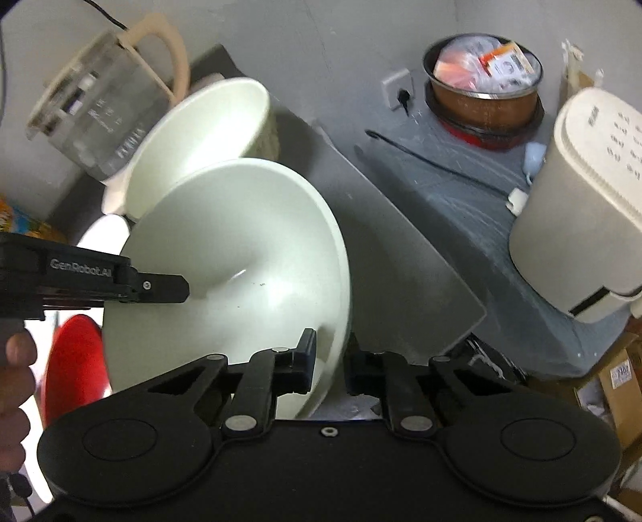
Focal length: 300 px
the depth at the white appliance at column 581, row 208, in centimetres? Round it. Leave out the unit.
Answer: 20
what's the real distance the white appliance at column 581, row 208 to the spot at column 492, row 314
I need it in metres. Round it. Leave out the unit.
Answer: 0.26
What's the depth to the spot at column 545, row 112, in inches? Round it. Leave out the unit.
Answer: 16
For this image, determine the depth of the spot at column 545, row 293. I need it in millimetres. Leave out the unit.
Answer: 328
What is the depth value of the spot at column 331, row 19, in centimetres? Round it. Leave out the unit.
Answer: 40
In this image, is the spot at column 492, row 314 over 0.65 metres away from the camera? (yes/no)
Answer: no
